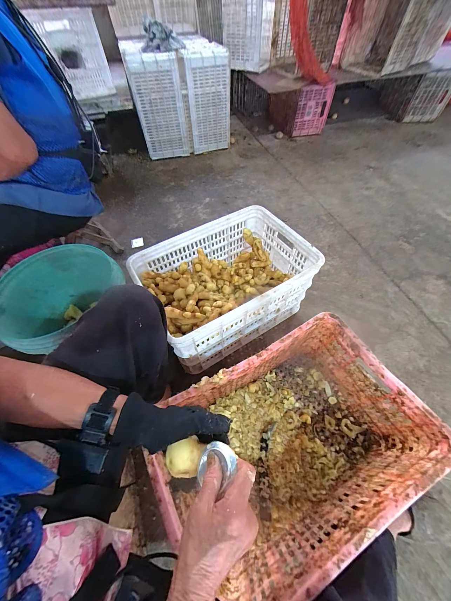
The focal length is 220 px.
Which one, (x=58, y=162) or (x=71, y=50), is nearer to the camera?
(x=58, y=162)

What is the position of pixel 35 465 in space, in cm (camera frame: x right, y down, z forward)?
(-22.5, 19.5, 25.9)

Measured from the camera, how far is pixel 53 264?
25.83 inches

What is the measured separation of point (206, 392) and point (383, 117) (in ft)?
8.30

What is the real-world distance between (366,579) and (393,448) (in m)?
0.29

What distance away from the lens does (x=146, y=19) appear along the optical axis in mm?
1410

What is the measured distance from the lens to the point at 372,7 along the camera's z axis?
118.0 cm

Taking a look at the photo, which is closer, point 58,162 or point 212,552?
point 212,552

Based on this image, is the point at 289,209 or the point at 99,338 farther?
the point at 289,209

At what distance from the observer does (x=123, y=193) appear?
4.451ft

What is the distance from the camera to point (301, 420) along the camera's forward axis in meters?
0.66

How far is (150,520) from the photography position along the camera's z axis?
1.820ft

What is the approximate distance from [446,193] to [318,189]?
27.82 inches

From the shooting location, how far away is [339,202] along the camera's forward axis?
4.044 feet

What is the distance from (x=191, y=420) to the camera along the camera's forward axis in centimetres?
31.4

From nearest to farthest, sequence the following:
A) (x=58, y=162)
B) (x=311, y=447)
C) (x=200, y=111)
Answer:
(x=311, y=447) < (x=58, y=162) < (x=200, y=111)

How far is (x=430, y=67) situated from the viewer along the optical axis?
1447 mm

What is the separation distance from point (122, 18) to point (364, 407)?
8.788 feet

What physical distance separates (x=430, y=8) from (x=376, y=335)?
1.81m

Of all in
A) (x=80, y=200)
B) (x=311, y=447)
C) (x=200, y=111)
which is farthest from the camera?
(x=200, y=111)

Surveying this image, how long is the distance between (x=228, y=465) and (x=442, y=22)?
2.51 meters

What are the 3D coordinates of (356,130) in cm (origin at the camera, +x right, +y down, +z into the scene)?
(101.2, -131.9, 169.8)

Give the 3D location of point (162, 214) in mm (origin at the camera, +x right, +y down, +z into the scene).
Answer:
(-358, -492, 1248)
